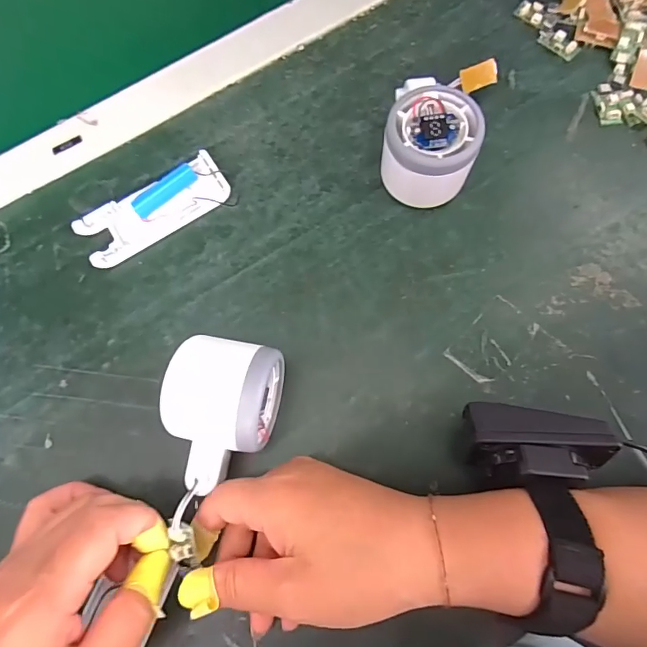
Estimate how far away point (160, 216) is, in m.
0.304
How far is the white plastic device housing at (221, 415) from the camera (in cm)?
24.6
